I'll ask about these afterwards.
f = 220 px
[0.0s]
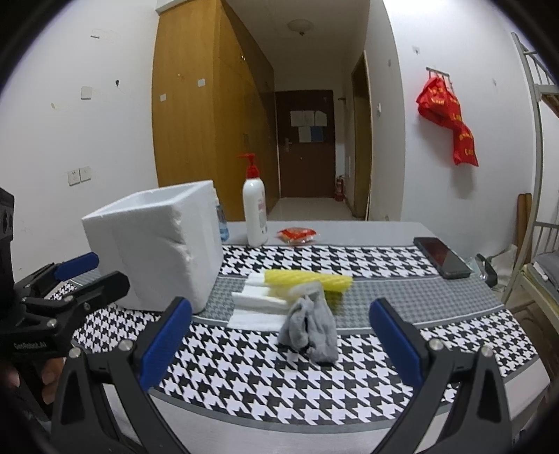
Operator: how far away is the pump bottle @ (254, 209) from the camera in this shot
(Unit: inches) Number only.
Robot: 17.2
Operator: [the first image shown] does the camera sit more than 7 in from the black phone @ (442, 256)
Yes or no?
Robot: Yes
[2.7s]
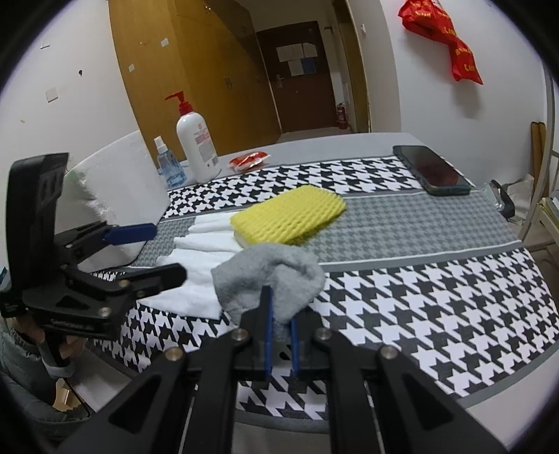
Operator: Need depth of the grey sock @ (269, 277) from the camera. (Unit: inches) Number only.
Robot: 5.0
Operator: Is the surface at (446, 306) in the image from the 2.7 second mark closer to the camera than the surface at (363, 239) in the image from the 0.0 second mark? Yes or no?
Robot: Yes
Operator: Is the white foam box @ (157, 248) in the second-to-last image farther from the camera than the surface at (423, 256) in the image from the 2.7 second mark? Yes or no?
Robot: Yes
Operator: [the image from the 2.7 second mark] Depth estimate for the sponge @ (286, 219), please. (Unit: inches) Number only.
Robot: 8.5
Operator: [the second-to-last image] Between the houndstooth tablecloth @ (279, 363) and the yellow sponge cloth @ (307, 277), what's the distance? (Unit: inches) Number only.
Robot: 4.3
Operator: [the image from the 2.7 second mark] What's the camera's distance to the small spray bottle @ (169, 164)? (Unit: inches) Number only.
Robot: 16.7
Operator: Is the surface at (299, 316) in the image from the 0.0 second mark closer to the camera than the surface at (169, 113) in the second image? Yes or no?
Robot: Yes
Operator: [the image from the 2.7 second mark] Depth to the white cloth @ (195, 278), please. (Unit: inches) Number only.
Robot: 7.8
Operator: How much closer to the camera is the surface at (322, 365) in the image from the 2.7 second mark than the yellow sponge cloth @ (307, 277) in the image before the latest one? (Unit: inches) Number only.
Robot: 7.6
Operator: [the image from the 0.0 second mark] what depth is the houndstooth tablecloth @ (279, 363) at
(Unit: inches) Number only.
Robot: 8.0
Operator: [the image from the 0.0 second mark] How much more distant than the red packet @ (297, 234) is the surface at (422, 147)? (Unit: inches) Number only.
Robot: 23.4
